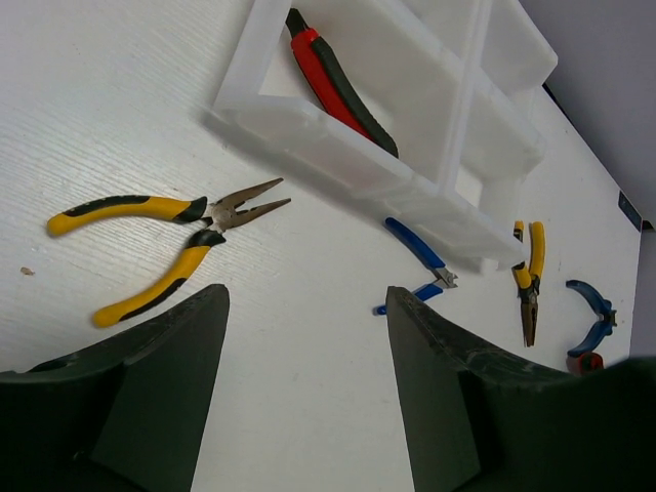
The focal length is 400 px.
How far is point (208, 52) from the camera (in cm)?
30.3
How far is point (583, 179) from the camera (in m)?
0.640
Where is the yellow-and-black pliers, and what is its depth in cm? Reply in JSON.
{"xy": [187, 264], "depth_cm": 27.3}
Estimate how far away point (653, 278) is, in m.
0.777
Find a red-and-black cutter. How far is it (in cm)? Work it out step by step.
Location: (333, 81)
Endpoints: (319, 100), (347, 80)
Apparent size = sqrt((347 - 319)^2 + (100 - 80)^2) = 34 px
Physical size: about 2.9 cm
Distance = focal length * physical size / apparent size = 400 * 2.9 / 34 = 34.1 cm
